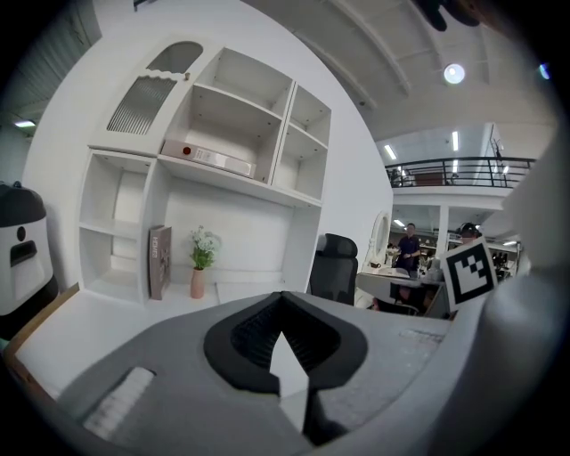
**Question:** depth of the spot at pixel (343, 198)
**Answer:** 44.8 in

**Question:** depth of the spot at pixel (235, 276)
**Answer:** 27.5 in

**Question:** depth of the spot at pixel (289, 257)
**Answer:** 32.0 in

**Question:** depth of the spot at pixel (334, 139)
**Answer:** 40.7 in

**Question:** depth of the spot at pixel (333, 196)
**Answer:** 41.8 in

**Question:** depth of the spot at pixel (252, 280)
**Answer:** 29.5 in

